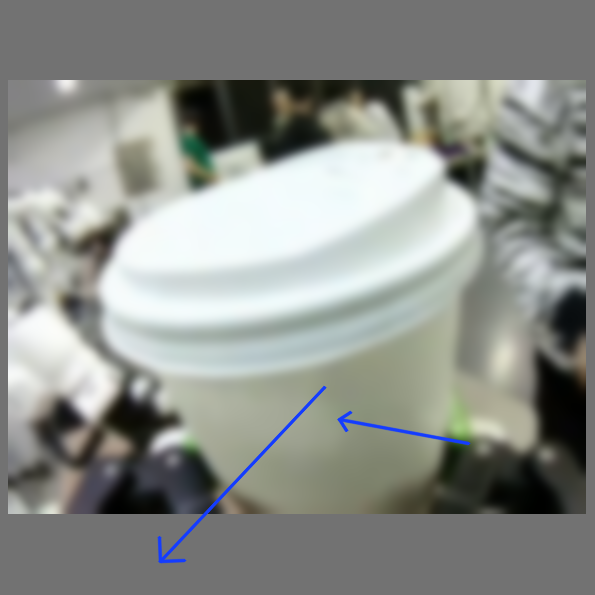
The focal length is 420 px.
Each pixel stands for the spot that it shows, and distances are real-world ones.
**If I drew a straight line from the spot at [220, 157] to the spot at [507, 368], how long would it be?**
12.4 ft

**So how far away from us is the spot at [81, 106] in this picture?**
16.5 ft

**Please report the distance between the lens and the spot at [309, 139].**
9.4 ft

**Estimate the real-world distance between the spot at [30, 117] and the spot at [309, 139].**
14.6 ft

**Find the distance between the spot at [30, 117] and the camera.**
15.2 ft

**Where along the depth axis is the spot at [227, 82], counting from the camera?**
18.9 ft

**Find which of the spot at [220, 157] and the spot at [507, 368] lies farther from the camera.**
the spot at [220, 157]

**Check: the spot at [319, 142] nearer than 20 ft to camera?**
yes

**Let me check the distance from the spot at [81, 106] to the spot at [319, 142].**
13.8 ft

